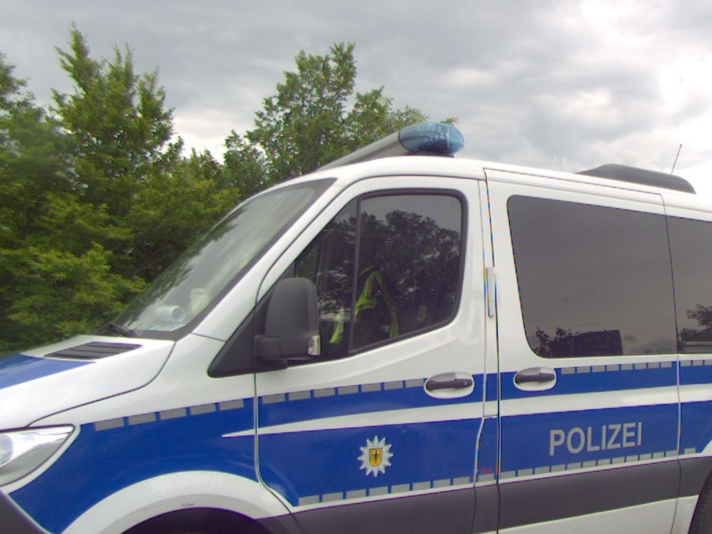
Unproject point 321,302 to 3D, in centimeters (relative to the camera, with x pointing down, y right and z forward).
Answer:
(23, -22, 485)

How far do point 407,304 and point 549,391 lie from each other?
82 centimetres

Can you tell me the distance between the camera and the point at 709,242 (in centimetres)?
453

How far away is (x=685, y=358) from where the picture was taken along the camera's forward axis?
3951 mm

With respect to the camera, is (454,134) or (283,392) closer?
(283,392)

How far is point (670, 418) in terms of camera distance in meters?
3.80

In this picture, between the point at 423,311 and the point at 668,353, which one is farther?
the point at 668,353

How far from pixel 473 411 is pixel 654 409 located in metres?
1.22

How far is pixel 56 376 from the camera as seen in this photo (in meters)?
2.63

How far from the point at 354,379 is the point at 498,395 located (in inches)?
29.3

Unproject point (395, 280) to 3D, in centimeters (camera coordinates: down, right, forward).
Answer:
(8, 25, 444)

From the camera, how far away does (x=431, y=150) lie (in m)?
3.40

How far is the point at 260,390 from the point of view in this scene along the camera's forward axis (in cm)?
280

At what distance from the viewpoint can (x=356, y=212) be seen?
395 centimetres

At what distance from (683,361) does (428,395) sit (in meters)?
1.79

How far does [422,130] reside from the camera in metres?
3.44

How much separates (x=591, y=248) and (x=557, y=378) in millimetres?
654

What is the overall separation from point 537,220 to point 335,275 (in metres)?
1.56

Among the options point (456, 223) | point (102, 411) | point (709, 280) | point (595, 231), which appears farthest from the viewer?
point (709, 280)

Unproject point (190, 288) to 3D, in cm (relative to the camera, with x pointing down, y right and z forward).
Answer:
(10, -70, 322)

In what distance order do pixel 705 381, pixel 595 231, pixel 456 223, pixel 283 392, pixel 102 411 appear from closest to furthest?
pixel 102 411
pixel 283 392
pixel 456 223
pixel 595 231
pixel 705 381

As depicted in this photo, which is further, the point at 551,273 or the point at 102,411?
the point at 551,273

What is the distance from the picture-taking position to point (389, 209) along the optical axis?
488cm
